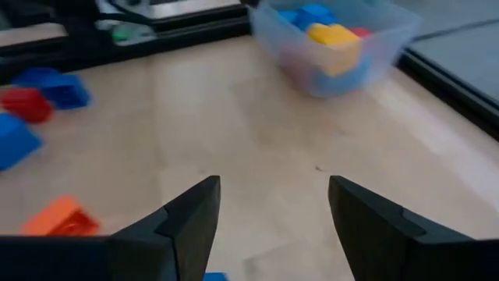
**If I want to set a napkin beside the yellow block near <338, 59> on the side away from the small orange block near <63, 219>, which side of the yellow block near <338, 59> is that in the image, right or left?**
Right.

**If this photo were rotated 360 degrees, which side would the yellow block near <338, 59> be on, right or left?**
Right.

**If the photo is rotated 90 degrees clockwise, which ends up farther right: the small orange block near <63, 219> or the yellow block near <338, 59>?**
The yellow block.

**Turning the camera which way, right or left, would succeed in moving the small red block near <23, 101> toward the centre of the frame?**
Left.

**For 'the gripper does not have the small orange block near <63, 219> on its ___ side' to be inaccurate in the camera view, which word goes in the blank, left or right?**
Left.

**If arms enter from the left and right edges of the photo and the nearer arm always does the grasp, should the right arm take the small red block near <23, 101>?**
No.

